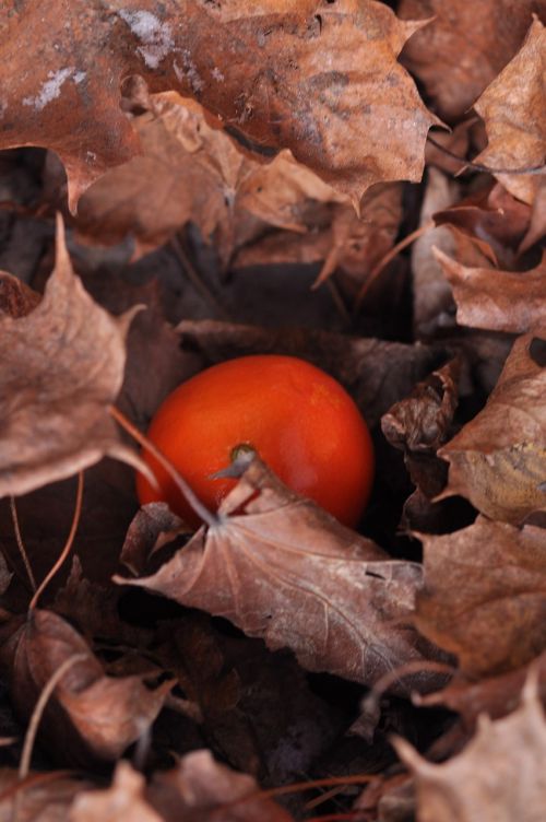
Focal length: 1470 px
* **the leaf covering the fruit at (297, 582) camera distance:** 38.3 centimeters
